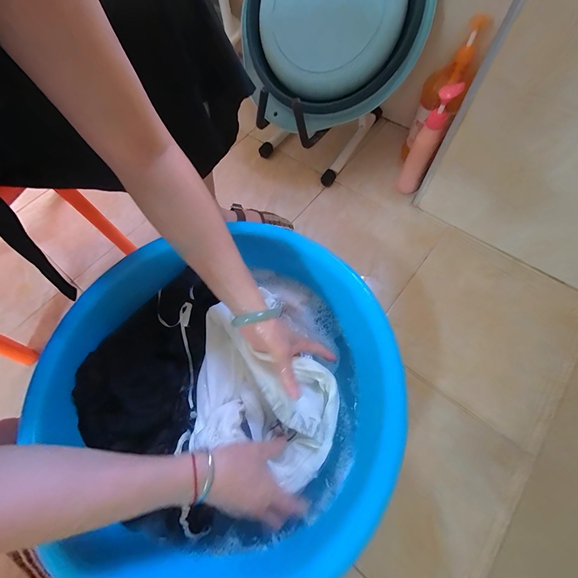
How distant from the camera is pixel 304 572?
0.319 metres

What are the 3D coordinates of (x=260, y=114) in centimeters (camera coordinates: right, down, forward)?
(-6.3, -38.2, 62.2)

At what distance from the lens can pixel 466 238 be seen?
0.628 meters

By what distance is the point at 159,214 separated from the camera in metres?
0.319

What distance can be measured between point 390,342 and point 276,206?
17.56 inches

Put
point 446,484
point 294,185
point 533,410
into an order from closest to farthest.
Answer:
point 446,484 → point 533,410 → point 294,185

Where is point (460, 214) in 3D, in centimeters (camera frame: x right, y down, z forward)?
(37.6, -16.2, 62.1)

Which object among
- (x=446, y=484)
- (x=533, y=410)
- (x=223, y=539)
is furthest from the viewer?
(x=533, y=410)

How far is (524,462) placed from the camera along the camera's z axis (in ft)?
1.513

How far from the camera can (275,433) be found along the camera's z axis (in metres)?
0.431

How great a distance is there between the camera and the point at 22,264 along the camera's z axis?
2.277ft

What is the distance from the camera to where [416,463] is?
46.4 cm

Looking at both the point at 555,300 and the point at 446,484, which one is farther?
the point at 555,300

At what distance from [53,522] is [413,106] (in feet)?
3.176

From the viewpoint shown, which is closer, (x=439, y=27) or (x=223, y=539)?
(x=223, y=539)

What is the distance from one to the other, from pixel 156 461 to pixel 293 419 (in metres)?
0.177

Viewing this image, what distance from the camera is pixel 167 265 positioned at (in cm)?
49.7

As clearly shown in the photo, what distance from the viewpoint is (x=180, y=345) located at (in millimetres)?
445

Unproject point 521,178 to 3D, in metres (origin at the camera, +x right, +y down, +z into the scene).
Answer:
(0.464, -0.220, 0.568)

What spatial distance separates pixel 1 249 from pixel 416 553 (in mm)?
1082

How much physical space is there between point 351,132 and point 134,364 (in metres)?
0.752

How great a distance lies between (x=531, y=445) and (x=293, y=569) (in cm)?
42.8

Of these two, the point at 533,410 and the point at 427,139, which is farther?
the point at 427,139
